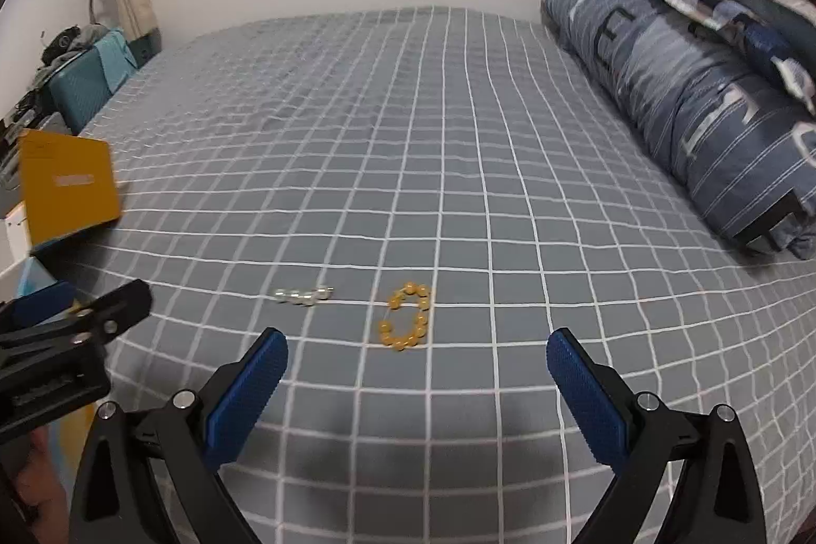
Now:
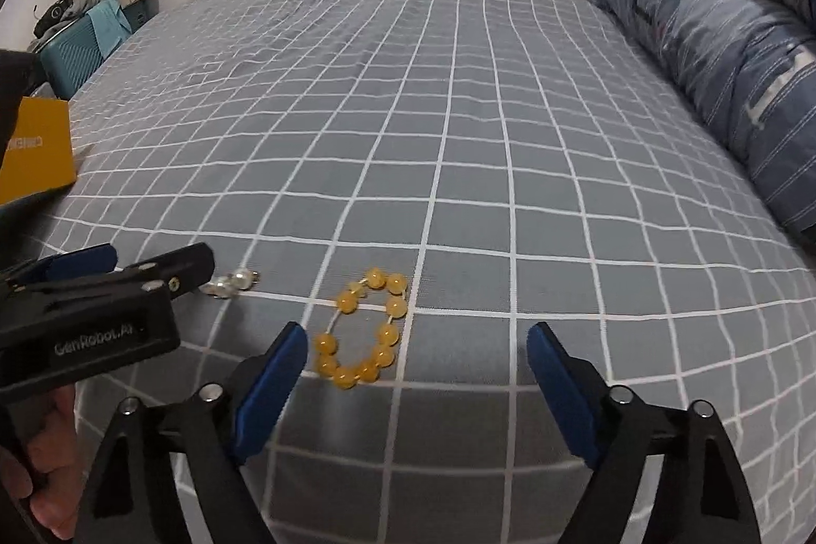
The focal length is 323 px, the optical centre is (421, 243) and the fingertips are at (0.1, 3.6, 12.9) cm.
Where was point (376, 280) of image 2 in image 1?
[410, 288]
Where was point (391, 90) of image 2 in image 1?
[398, 152]
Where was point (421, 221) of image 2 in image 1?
[432, 253]
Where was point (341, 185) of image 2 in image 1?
[376, 230]
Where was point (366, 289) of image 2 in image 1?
[404, 294]
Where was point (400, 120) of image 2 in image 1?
[409, 179]
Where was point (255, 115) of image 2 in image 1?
[296, 172]
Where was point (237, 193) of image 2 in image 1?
[300, 235]
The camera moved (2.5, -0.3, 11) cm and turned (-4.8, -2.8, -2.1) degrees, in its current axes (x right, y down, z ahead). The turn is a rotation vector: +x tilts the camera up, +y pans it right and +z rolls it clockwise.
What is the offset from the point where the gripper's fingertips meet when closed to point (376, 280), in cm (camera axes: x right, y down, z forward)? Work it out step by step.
Match in image 1: (410, 288)
Lens distortion: small
With the camera's turn undone = (410, 288) rotated by (4.8, 2.8, 2.1) degrees = (425, 261)
Parallax in x = 425 − 376 = 49 px
Pixels from centre = 425 − 421 = 4 px
Depth = (focal length × move right − pixels from centre × move ahead) ÷ parallax = (323 × 2.5 − 4 × 11) ÷ 49 = (807.5 − 44) ÷ 49 = 763.5 ÷ 49 = 15.6 cm
Right of the camera = (x − centre x) × depth ÷ focal length = (376 − 421) × 15.6 ÷ 323 = -2.2 cm
Down from the camera = (y − centre y) × depth ÷ focal length = (280 − 243) × 15.6 ÷ 323 = 1.8 cm
From the fingertips = (right, down, depth) − fingertips = (-2.2, 1.8, 15.6) − (0.1, 3.6, 12.9) = (-2.3, -1.8, 2.7) cm
If I closed now, would that point be between the fingertips? no
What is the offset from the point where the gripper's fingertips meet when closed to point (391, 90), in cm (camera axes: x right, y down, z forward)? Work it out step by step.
Match in image 1: (398, 152)
Lens distortion: too large to triangulate
Estimated depth ≈ 29.1 cm
Right of the camera ≈ -2.9 cm
Down from the camera ≈ -15.0 cm
From the fingertips = (right, down, depth) − fingertips = (-2.9, -15.0, 29.1) − (0.1, 3.6, 12.9) = (-3.0, -18.6, 16.2) cm
If I closed now, would that point be between the fingertips? no
